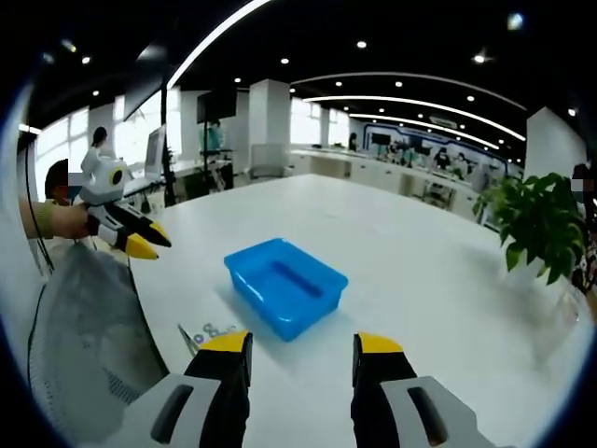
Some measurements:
pixel [329, 402] distance from viewpoint:
159 mm
pixel [427, 338] distance from viewpoint:
225 mm
pixel [163, 127] distance from viewpoint:
582 mm
